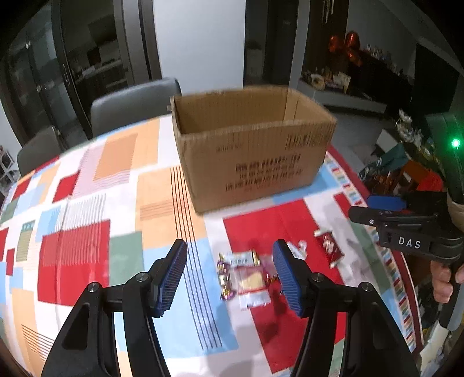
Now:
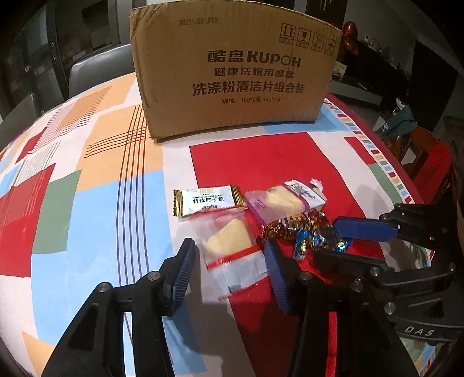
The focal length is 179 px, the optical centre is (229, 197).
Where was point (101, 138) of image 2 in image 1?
[149, 202]
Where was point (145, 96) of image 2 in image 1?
[192, 191]
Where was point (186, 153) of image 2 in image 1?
[221, 225]
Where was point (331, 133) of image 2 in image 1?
[323, 193]
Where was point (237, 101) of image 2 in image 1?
[254, 188]
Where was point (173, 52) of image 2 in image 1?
[213, 169]
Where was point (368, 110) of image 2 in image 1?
[372, 120]
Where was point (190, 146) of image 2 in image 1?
[223, 219]
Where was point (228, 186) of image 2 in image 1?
[250, 251]
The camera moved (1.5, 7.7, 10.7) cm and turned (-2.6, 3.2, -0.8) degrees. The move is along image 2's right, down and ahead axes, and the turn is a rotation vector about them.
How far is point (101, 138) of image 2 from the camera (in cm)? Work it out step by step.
In image 1: (149, 202)
Lens distortion: too large to triangulate
Estimated depth ≈ 19.4 cm
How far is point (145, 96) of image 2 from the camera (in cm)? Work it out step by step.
In image 1: (192, 191)
Lens distortion: too large to triangulate
Estimated depth ≈ 13.5 cm
